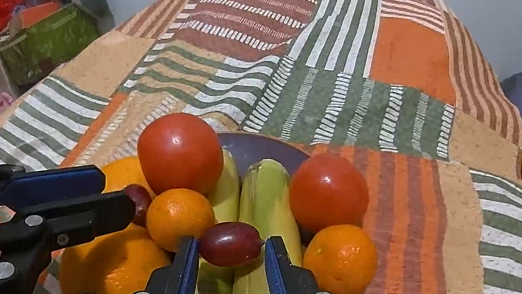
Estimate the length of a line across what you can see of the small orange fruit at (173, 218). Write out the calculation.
Real size: about 3.3 cm
Edges: (149, 233), (206, 199)
Size in the image = sqrt((206 - 149)^2 + (233 - 199)^2) = 66 px
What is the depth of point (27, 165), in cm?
27.6
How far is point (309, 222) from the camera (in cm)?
14.6
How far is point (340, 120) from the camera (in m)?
0.269
